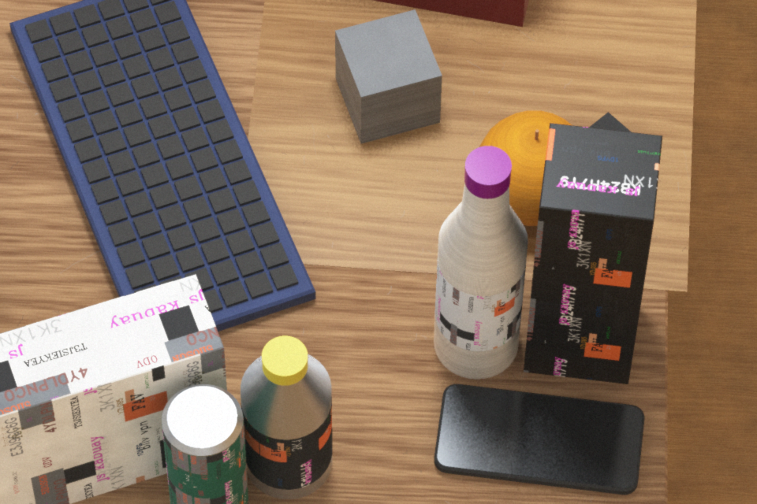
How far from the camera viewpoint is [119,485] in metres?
2.152

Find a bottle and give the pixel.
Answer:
(480, 272)

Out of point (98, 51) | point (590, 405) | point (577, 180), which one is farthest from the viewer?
point (98, 51)

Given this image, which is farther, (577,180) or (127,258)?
(127,258)

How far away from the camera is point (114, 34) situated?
91.86 inches

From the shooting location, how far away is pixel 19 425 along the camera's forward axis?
2.034 metres

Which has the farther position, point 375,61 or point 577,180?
point 375,61

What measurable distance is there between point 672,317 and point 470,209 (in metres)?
1.238

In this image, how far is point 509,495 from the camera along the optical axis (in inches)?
84.87

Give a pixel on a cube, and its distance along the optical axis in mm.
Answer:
(388, 76), 2261 mm

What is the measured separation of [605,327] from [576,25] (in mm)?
315

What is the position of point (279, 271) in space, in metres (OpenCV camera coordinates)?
(-0.070, 0.014, 2.228)

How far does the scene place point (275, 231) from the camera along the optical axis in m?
2.245

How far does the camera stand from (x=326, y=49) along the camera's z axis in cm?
234.8

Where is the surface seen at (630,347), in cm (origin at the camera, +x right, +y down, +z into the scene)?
(17.3, 6.6, 215.6)

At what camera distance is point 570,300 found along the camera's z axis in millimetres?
2113

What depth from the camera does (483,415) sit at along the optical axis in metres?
2.179

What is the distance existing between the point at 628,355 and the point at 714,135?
123.8 centimetres

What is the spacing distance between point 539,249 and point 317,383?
6.73 inches
